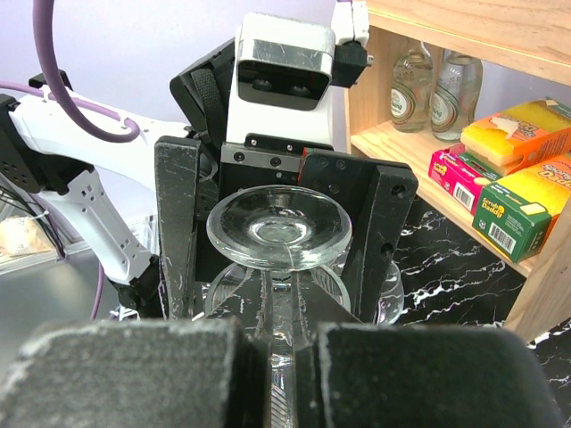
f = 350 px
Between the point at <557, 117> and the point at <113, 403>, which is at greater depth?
The point at <557, 117>.
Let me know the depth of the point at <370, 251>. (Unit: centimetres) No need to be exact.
19 centimetres.
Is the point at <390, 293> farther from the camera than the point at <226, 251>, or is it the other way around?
The point at <390, 293>.
